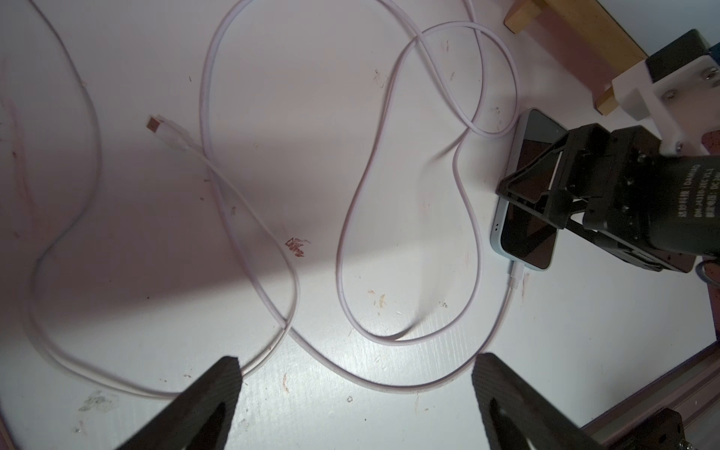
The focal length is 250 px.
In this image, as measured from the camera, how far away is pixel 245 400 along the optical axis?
0.572 feet

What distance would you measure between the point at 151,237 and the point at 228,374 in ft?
0.40

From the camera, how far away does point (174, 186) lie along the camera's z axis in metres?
0.17

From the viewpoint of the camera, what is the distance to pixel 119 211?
6.25 inches

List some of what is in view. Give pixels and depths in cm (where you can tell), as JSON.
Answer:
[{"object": "charging cable", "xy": [409, 389]}, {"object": "phone", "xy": [522, 241], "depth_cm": 24.9}, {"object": "plug", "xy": [513, 273], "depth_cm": 25.5}]

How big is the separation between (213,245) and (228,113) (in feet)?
0.29

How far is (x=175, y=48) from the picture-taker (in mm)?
175

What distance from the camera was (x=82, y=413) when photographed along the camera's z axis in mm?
147

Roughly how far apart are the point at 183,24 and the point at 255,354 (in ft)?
0.73

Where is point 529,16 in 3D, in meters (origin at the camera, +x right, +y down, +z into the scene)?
(0.178, -0.200, 0.260)

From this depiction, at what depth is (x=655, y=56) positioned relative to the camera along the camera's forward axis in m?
0.19

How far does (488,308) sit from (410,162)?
0.15 metres

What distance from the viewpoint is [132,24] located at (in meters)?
0.17

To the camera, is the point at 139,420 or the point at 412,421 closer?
the point at 139,420

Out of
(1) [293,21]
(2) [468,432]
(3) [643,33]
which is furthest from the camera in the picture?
(3) [643,33]

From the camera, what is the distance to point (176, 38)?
0.575ft

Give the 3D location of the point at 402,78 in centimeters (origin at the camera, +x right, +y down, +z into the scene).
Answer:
(4.1, -12.4, 23.0)

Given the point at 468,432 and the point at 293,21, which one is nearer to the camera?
the point at 293,21
